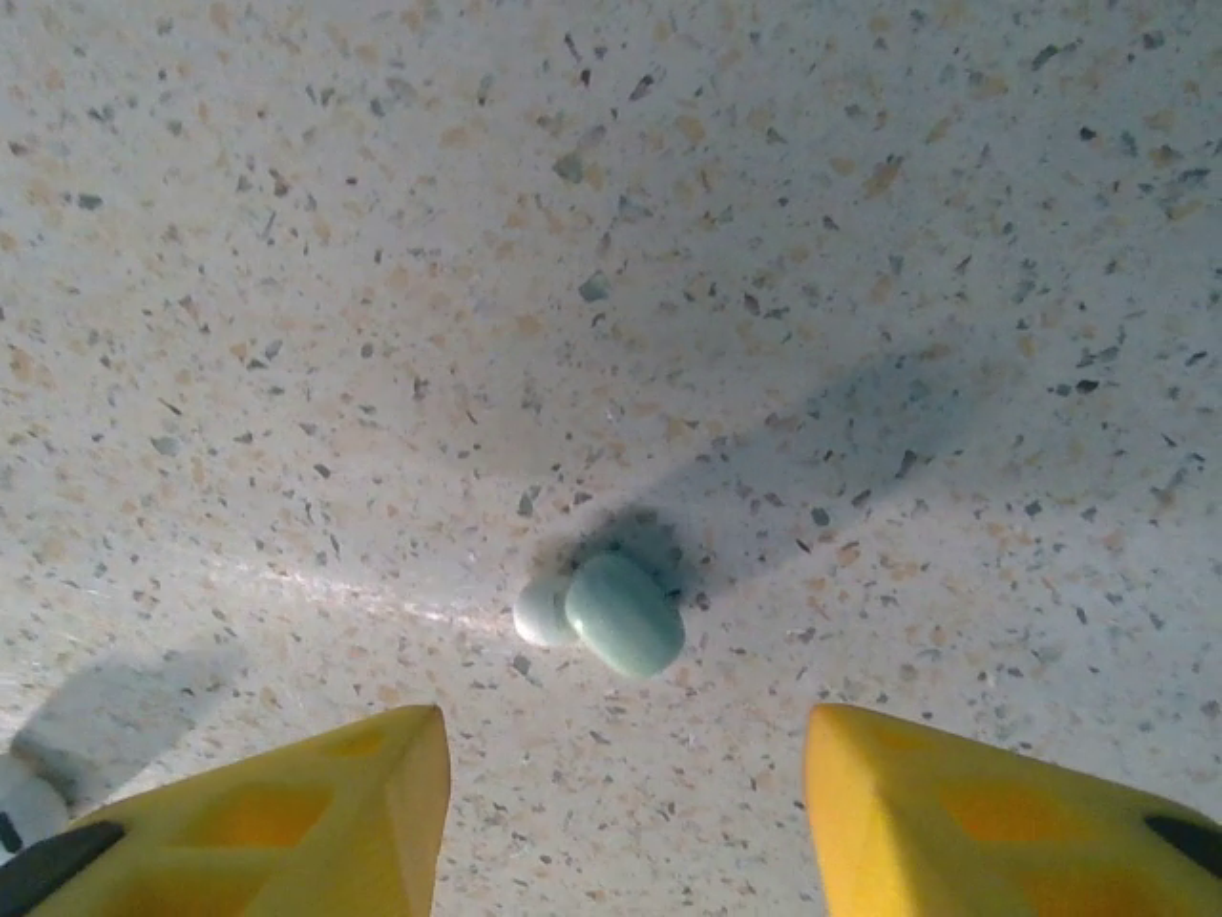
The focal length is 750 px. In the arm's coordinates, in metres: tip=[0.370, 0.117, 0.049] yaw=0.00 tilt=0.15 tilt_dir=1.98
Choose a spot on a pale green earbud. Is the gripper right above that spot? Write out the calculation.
Pale green earbud: at (608, 612)
Going straight down, the gripper lands at: (634, 632)
Offset right in the image ~ -0.004 m
Offset up in the image ~ 0.004 m
Image right, in the arm's axes = (cos(yaw), sin(yaw)) = (cos(0.00), sin(0.00)) = (1.000, 0.000)
Image up, in the arm's axes = (-sin(yaw), cos(yaw)) = (0.000, 1.000)
Move = offset right * image right + offset up * image up = -0.004 * (1.000, 0.000) + 0.004 * (0.000, 1.000) = (-0.004, 0.004) m
Goal = tip + move = (0.370, 0.117) + (-0.004, 0.004) = (0.366, 0.121) m
Length of the move = sqrt((-0.004)**2 + 0.004**2) = 0.006 m
Lined up (within 0.02 m)? 0.006 < 0.02, so yes
